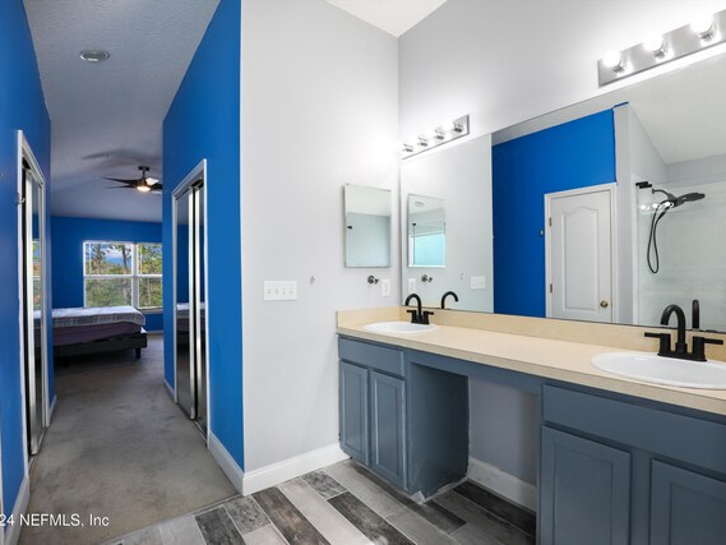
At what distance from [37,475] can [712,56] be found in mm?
4228

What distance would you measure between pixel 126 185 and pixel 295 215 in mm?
5024

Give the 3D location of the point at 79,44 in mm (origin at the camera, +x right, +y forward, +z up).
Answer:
(-2071, 2920, 1673)

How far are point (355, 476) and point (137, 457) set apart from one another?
160 cm

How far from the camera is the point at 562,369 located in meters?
1.40

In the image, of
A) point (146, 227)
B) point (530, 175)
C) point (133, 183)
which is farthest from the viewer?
point (146, 227)

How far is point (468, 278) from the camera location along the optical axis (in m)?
2.48

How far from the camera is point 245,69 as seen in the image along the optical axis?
2.29 metres

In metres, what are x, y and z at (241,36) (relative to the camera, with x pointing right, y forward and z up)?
(-0.70, 2.27, 1.37)

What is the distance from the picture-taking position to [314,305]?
2.55m

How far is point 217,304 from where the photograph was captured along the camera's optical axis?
2689mm

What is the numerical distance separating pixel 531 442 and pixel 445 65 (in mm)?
2427

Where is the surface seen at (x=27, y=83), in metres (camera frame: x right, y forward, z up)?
(-2.21, 2.64, 1.25)

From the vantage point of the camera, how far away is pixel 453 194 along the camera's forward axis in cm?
263

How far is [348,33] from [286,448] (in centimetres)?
282

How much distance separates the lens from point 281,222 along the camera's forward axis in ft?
7.91

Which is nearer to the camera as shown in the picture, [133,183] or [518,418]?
[518,418]

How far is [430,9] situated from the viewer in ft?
8.90

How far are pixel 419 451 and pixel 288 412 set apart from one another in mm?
844

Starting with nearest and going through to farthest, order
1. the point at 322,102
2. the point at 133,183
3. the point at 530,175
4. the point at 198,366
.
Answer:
the point at 530,175, the point at 322,102, the point at 198,366, the point at 133,183

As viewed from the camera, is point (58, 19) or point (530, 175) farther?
point (58, 19)

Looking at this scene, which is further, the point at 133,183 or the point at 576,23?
the point at 133,183

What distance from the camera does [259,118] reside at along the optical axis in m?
2.34
